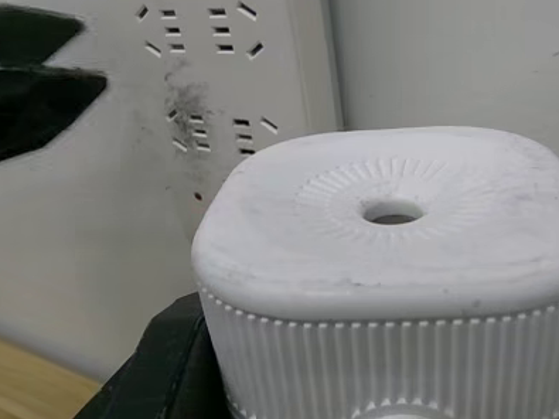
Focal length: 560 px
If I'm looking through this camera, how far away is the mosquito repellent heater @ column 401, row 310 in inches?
2.3 inches
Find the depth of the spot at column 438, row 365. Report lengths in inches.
2.4 inches
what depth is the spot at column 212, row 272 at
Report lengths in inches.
2.7 inches
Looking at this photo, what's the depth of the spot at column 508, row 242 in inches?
2.5 inches
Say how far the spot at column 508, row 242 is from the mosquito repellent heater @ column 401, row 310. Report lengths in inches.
0.7 inches
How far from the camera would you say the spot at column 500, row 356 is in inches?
2.4 inches
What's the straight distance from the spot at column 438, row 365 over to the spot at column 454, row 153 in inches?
1.7 inches
